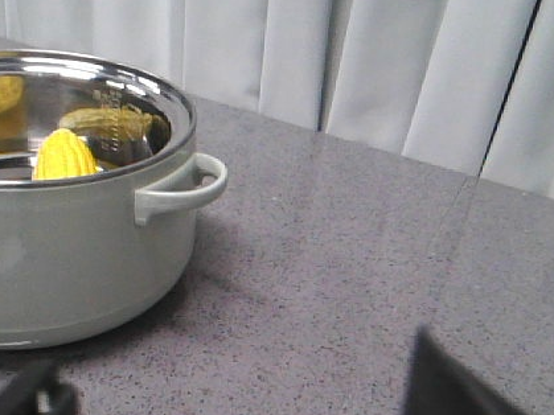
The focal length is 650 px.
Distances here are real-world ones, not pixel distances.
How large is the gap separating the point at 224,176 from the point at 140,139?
14.1cm

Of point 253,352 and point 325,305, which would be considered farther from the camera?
point 325,305

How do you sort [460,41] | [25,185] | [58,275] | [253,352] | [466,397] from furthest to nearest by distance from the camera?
[460,41] → [253,352] → [58,275] → [25,185] → [466,397]

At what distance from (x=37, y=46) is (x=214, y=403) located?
749 mm

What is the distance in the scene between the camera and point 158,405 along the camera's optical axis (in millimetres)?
398

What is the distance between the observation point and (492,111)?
2.421 feet

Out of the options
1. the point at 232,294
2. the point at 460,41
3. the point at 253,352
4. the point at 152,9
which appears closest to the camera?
the point at 253,352

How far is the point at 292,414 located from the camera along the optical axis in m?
0.410

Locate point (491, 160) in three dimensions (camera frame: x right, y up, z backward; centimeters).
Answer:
(24.0, 5.3, -76.2)

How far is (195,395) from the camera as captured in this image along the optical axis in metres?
0.410

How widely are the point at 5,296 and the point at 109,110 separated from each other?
21.5 cm

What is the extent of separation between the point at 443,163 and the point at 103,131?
16.44 inches

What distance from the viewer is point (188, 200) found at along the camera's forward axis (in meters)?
0.384

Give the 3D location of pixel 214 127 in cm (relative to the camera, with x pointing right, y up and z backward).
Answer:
(-7.7, 9.8, -80.0)

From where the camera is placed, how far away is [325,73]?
80.9cm

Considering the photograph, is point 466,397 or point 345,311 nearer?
point 466,397

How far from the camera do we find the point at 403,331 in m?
0.503

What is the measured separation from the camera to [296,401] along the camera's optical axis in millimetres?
420

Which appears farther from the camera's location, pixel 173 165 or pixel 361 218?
pixel 361 218

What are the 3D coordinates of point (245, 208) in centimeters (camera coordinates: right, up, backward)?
(-3.1, -0.1, -63.4)

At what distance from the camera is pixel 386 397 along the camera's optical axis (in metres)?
0.437

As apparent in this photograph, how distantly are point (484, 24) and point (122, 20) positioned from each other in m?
0.472

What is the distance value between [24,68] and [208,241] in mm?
211
